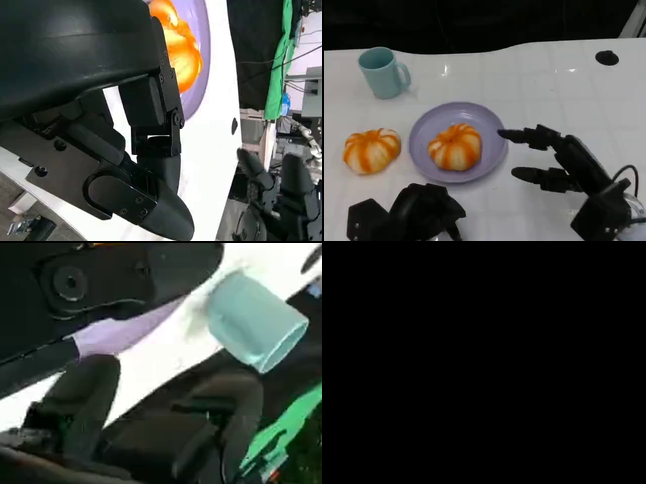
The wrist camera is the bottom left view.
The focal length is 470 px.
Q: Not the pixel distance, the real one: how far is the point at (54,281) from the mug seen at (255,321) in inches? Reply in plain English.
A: The straight-line distance between the point at (54,281) and the mug seen at (255,321) is 16.9 inches.
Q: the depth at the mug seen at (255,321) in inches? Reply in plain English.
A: The mug seen at (255,321) has a depth from the camera of 19.5 inches.
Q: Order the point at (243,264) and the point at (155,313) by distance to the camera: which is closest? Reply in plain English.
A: Checking the point at (243,264) against the point at (155,313), the one with less depth is the point at (155,313).
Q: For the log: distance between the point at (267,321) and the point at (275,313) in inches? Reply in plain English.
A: Measured point to point, the point at (267,321) and the point at (275,313) are 0.6 inches apart.
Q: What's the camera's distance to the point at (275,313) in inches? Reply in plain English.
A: From the lens, the point at (275,313) is about 19.6 inches away.
